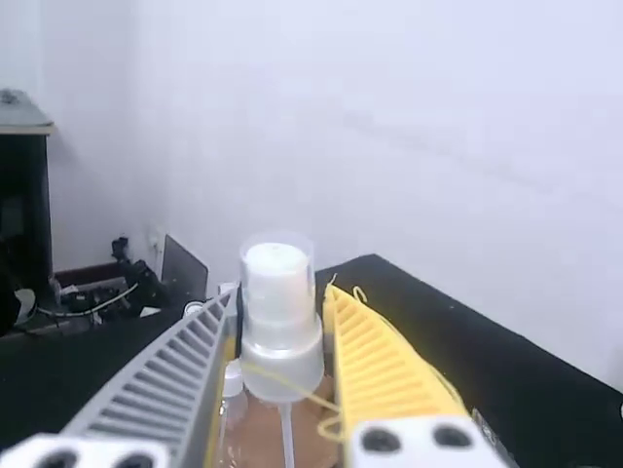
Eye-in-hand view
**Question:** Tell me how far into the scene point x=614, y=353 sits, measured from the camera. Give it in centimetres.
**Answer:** 57.7 centimetres

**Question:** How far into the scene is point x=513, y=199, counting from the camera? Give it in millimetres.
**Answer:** 647 millimetres

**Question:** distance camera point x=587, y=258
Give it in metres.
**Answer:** 0.586 metres

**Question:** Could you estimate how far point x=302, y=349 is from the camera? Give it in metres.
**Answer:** 0.124 metres

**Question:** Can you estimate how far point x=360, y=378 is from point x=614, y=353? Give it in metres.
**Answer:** 0.640 metres

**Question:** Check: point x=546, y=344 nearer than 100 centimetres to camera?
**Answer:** yes

